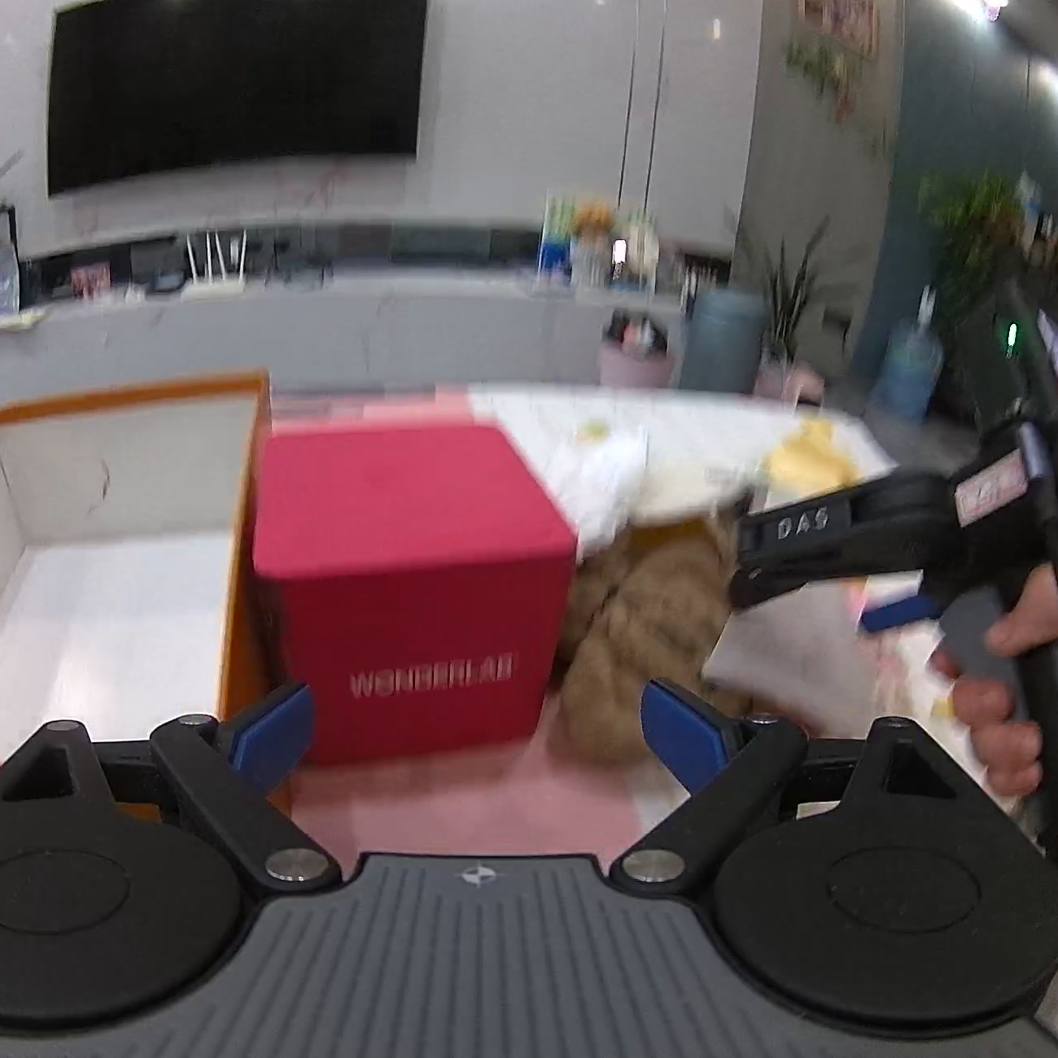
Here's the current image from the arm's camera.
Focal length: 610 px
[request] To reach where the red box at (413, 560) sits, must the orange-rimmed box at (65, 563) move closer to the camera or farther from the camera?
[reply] closer
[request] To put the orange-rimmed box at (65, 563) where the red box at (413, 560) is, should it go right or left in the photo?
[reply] right
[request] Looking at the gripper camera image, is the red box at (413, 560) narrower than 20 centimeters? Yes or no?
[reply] yes
